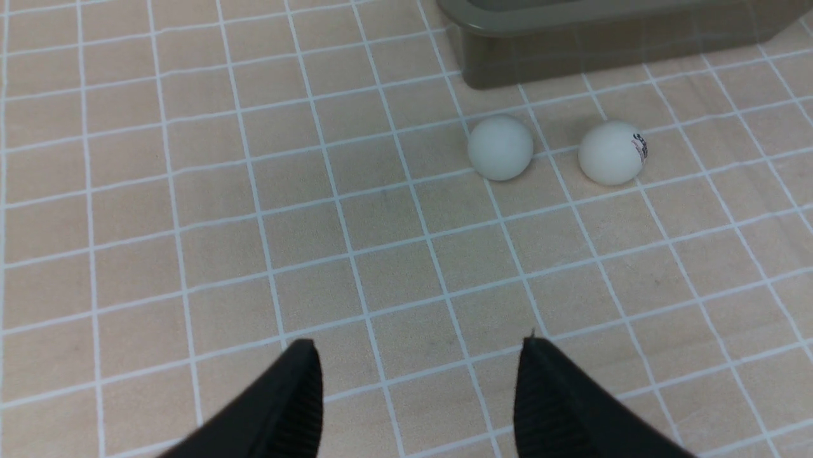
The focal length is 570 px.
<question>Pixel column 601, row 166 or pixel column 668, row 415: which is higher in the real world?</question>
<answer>Pixel column 601, row 166.</answer>
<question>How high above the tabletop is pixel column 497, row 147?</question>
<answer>1.2 in.</answer>
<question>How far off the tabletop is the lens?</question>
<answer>12.2 in.</answer>
